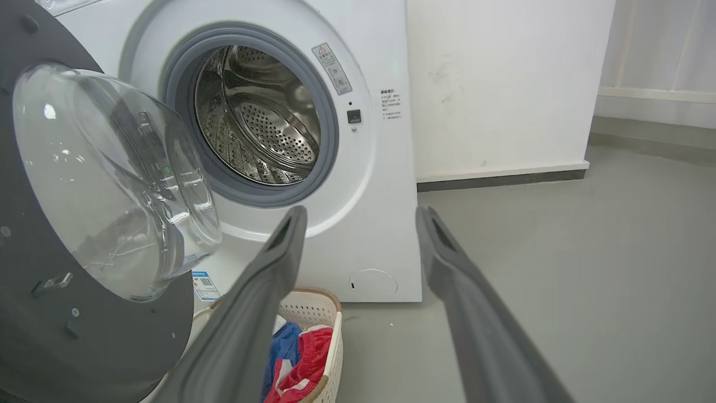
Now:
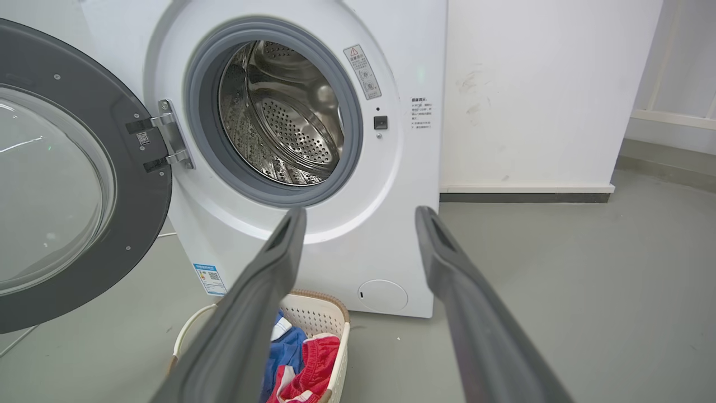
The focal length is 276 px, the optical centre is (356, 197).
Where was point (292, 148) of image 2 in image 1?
[274, 149]
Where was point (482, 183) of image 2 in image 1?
[463, 170]
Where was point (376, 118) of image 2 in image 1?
[349, 113]
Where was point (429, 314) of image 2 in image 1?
[420, 298]
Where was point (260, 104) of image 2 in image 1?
[238, 109]
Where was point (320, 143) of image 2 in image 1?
[301, 143]
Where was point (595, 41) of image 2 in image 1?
[558, 25]
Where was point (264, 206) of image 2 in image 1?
[250, 207]
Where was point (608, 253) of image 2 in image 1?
[585, 226]
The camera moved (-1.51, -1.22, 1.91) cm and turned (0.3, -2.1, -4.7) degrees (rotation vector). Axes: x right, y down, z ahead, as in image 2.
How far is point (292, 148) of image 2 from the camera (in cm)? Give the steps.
Same point in image 1: (274, 149)
Lens distortion: small
Without the rotation = (274, 149) rotated by (-0.3, 2.1, 4.7) degrees = (289, 145)
Shift in x = 289 - 292 = -3 px, too small to triangulate
Depth by eye ~ 89.9 cm
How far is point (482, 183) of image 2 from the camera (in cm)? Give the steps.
Same point in image 1: (463, 170)
Lens distortion: small
Without the rotation = (463, 170) rotated by (-0.3, 2.1, 4.7) degrees = (477, 180)
Shift in x = 477 - 482 = -5 px, too small to triangulate
Depth by eye ~ 107.4 cm
